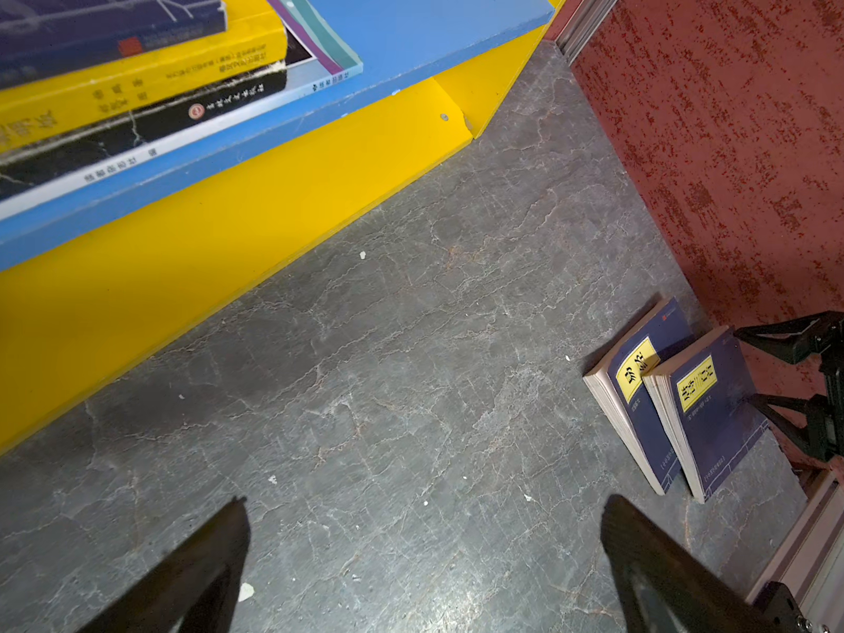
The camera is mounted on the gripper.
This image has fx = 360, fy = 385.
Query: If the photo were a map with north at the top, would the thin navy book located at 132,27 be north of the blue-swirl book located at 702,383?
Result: Yes
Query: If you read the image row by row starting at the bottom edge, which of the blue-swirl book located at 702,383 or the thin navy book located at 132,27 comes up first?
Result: The blue-swirl book
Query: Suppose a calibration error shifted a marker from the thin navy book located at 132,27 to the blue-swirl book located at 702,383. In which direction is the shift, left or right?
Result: Right
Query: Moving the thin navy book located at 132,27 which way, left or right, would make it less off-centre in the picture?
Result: Right
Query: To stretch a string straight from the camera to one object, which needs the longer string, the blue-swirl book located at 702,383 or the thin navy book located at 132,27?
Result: The blue-swirl book
